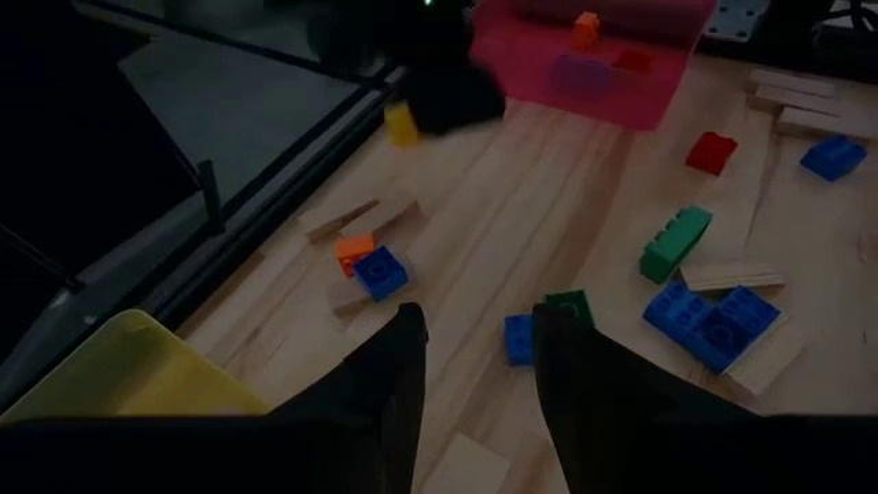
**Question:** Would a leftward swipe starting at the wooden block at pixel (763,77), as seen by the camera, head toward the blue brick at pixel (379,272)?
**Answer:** yes

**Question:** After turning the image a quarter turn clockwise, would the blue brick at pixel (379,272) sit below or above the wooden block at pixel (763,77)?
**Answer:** above

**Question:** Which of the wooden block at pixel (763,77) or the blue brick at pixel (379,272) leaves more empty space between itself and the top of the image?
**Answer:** the blue brick

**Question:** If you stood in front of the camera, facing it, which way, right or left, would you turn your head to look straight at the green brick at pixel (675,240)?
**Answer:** left

